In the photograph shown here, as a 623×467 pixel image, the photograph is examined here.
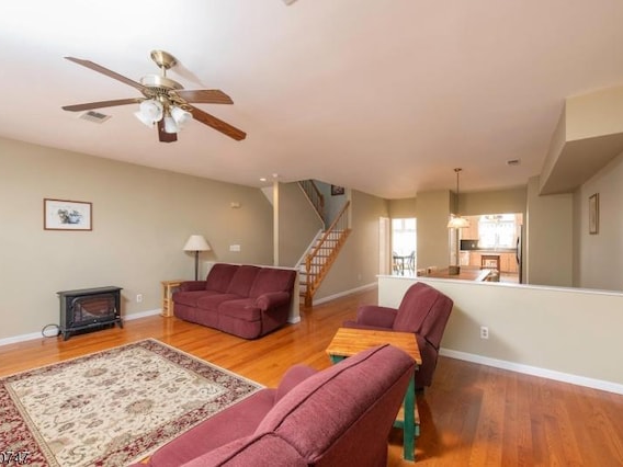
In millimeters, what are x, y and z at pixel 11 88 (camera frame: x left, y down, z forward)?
(2454, -1192, 2493)

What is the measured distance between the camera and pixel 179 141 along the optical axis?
12.3ft

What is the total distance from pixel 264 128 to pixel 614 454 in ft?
12.4

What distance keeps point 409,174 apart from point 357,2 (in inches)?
161

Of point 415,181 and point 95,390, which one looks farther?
point 415,181

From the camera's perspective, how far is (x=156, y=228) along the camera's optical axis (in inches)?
202

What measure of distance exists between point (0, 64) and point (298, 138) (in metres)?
2.47

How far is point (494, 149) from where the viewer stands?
3812mm

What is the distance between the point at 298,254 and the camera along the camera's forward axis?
271 inches

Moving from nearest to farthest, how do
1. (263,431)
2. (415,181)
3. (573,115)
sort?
(263,431) → (573,115) → (415,181)

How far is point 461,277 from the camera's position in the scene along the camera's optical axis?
389 centimetres

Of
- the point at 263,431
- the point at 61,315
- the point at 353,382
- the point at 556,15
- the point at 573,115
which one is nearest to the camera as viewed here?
the point at 263,431

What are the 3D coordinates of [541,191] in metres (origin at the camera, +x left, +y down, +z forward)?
(-3.89, -0.71, 4.83)

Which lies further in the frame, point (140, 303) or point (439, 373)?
point (140, 303)

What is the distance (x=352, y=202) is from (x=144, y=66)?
5.23 meters

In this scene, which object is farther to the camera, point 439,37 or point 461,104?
point 461,104

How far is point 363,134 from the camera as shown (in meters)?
3.34

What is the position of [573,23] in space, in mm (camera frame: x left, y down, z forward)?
(-1487, -1192, 1612)

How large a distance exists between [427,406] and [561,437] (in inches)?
33.3

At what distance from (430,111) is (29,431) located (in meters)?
4.00

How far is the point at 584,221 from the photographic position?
4180 millimetres

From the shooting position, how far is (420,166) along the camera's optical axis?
15.2ft

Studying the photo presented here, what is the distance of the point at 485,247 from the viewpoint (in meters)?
9.48
